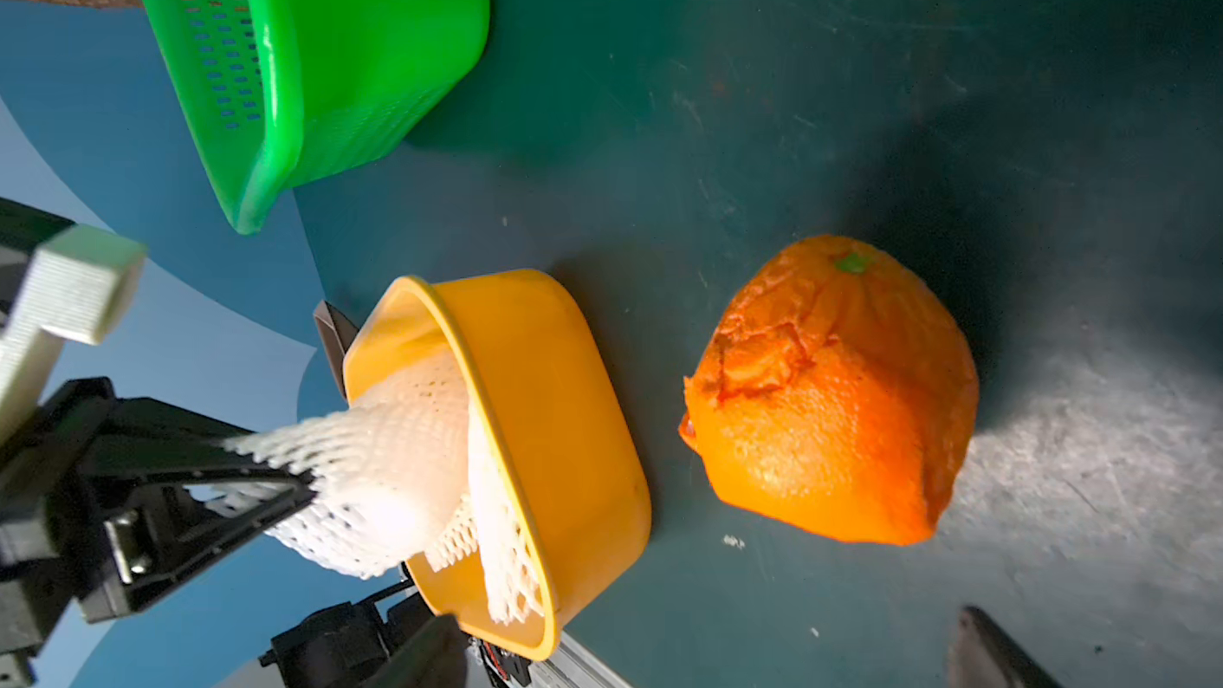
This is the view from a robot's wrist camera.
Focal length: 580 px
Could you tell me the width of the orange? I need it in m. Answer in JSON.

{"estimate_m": 0.058}

